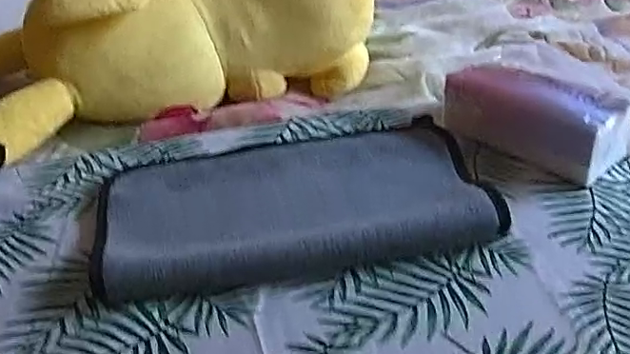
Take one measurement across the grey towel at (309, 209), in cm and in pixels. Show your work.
True size ≈ 29.4 cm
Opposite edges: (92, 247), (476, 181)
Size in pixels = √((476 − 92)² + (247 − 181)²) = 390 px
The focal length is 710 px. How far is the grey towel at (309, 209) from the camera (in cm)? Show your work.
Distance = focal length × true size ÷ size in pixels = 710 × 29.4 ÷ 390 = 53.5 cm
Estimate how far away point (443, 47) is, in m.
0.845
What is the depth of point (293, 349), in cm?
41.8
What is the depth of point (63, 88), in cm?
68.4
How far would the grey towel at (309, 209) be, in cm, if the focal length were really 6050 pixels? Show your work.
Distance = focal length × true size ÷ size in pixels = 6050 × 29.4 ÷ 390 = 456.1 cm
